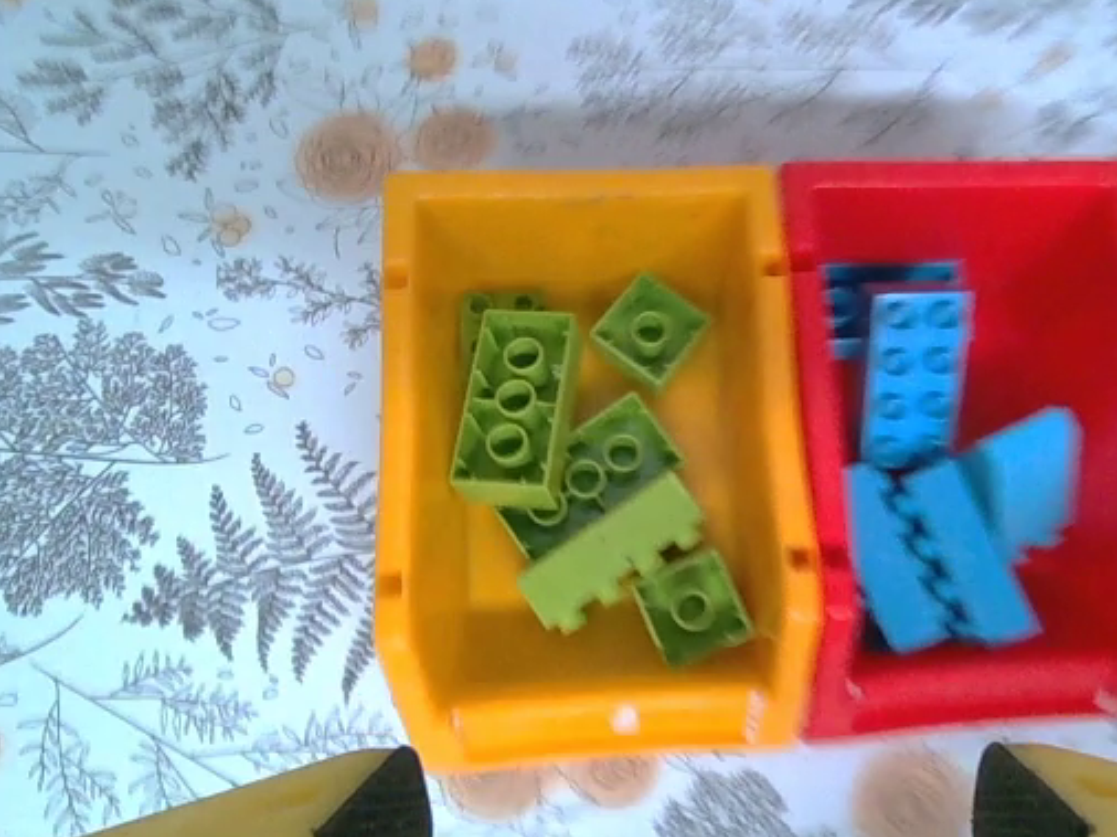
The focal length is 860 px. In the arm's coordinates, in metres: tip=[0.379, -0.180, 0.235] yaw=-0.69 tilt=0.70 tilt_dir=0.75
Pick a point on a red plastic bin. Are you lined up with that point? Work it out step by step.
Red plastic bin: pixel (1051, 239)
Spot straight below the gripper: (632, 723)
Error right in the picture ≈ 0.146 m
Error up in the picture ≈ 0.162 m
Picture right, in the arm's axes = (cos(yaw), sin(yaw)) = (cos(-0.69), sin(-0.69)) = (0.771, -0.637)
Picture up, in the arm's axes = (-sin(yaw), cos(yaw)) = (0.637, 0.771)
Move = error right × picture right + error up × picture up = 0.146 × (0.771, -0.637) + 0.162 × (0.637, 0.771) = (0.216, 0.032) m
Goal = tip + move = (0.379, -0.180) + (0.216, 0.032) = (0.595, -0.148) m
Length of the move = √(0.216² + 0.032²) = 0.218 m
Lined up (within 0.02 m)? 0.218 ≥ 0.02, so no
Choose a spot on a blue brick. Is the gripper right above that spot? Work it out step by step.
Blue brick: pixel (919, 327)
Spot straight below the gripper: (632, 723)
Error right in the picture ≈ 0.096 m
Error up in the picture ≈ 0.129 m
Picture right, in the arm's axes = (cos(yaw), sin(yaw)) = (cos(-0.69), sin(-0.69)) = (0.771, -0.637)
Picture up, in the arm's axes = (-sin(yaw), cos(yaw)) = (0.637, 0.771)
Move = error right × picture right + error up × picture up = 0.096 × (0.771, -0.637) + 0.129 × (0.637, 0.771) = (0.156, 0.038) m
Goal = tip + move = (0.379, -0.180) + (0.156, 0.038) = (0.535, -0.142) m
Length of the move = √(0.156² + 0.038²) = 0.161 m
Lined up (within 0.02 m)? 0.161 ≥ 0.02, so no
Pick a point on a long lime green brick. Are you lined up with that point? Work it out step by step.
Long lime green brick: pixel (522, 394)
Spot straight below the gripper: (632, 723)
Error right in the picture ≈ -0.037 m
Error up in the picture ≈ 0.107 m
Picture right, in the arm's axes = (cos(yaw), sin(yaw)) = (cos(-0.69), sin(-0.69)) = (0.771, -0.637)
Picture up, in the arm's axes = (-sin(yaw), cos(yaw)) = (0.637, 0.771)
Move = error right × picture right + error up × picture up = -0.037 × (0.771, -0.637) + 0.107 × (0.637, 0.771) = (0.040, 0.106) m
Goal = tip + move = (0.379, -0.180) + (0.040, 0.106) = (0.419, -0.074) m
Length of the move = √(0.040² + 0.106²) = 0.113 m
Lined up (within 0.02 m)? 0.113 ≥ 0.02, so no
